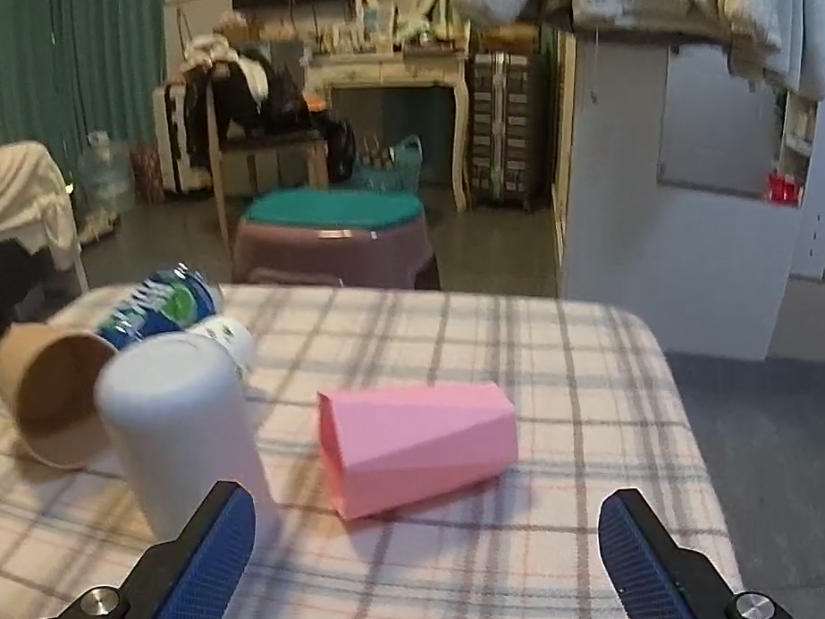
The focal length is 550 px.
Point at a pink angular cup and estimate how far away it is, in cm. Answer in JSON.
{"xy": [391, 445], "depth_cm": 25.6}
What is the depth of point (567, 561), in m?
0.25
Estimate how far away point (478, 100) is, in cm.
220.5
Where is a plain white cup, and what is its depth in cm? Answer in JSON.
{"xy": [168, 395], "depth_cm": 20.7}
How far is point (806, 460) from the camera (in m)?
1.01
